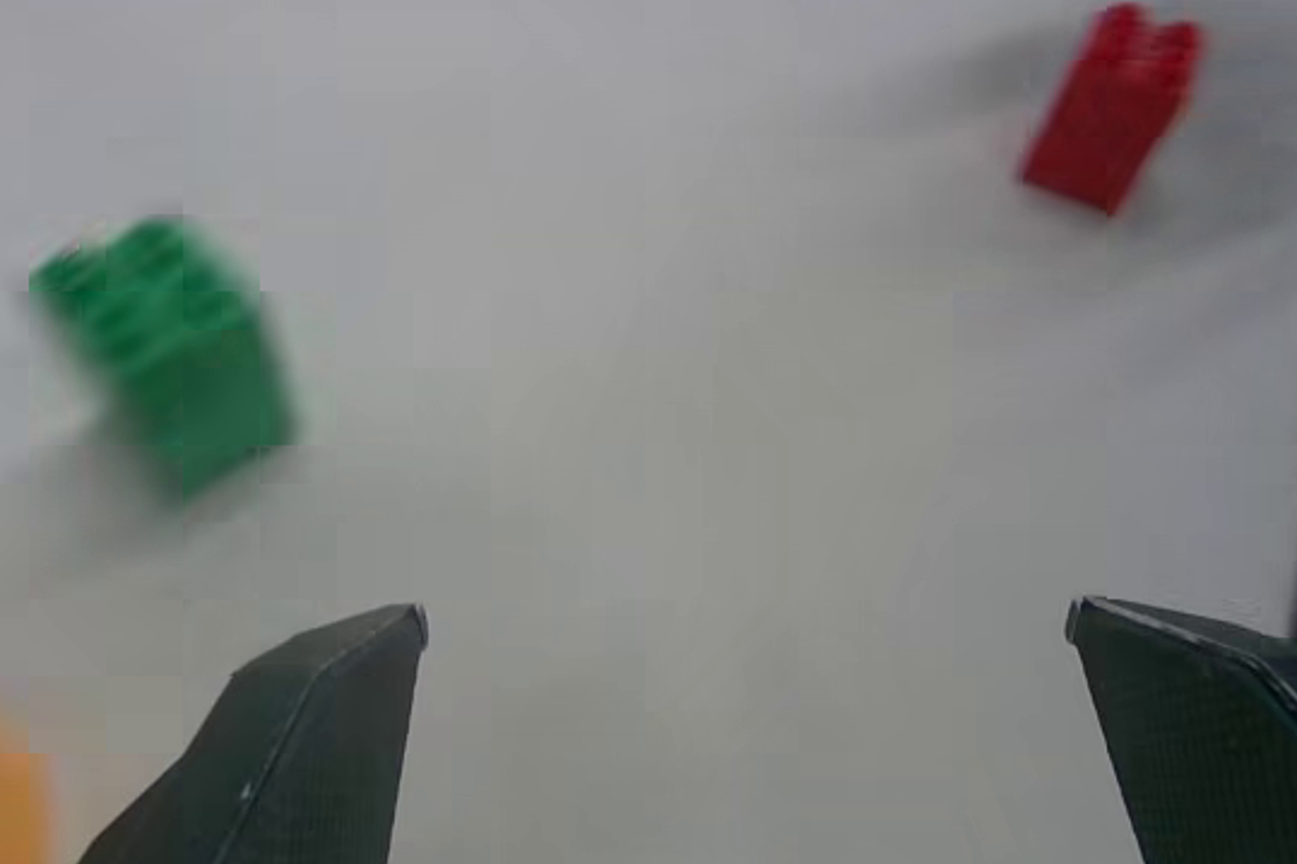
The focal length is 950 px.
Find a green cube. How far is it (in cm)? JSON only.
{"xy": [150, 306], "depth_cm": 16.1}
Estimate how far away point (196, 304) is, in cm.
16.4
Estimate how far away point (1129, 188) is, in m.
0.262
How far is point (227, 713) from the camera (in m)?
0.071
